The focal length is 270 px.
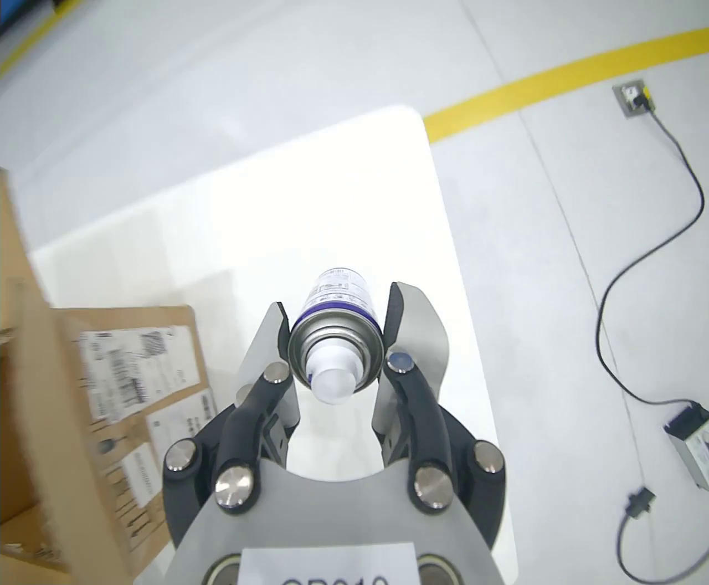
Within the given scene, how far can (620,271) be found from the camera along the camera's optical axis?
0.702 metres

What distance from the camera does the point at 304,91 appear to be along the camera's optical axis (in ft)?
3.087

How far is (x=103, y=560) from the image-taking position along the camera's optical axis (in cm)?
18.2

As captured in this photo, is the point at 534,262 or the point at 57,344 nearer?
the point at 57,344

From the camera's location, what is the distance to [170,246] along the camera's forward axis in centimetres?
35.4

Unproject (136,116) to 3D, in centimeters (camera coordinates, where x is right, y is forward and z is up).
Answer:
(-90.0, 108.1, 78.9)

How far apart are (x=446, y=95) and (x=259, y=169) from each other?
85.3 cm

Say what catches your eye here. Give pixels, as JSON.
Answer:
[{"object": "spray can", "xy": [337, 327]}, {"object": "cable", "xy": [642, 257]}]

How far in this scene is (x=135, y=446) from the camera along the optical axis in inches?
9.54

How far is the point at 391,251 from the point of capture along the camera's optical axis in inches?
11.92

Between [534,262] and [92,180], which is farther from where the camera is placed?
[92,180]

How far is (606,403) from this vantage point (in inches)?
27.87

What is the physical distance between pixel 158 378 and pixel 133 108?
55.84 inches

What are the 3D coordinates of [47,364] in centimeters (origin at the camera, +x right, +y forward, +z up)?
(-21.8, 18.5, -4.8)

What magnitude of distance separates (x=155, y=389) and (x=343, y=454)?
0.220m

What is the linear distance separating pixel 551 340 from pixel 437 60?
0.987m

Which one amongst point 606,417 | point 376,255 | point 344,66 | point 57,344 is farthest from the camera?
point 344,66

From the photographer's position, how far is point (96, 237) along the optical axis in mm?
379
